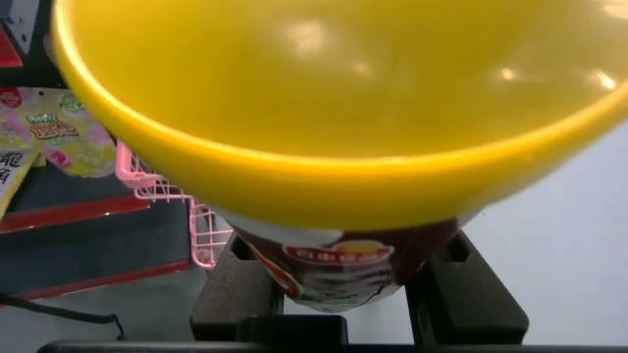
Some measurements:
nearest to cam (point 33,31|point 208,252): point 33,31
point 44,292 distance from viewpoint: 964mm
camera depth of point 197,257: 1006mm
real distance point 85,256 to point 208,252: 360mm
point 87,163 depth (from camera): 653mm
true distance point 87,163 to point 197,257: 460mm
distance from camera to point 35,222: 668mm
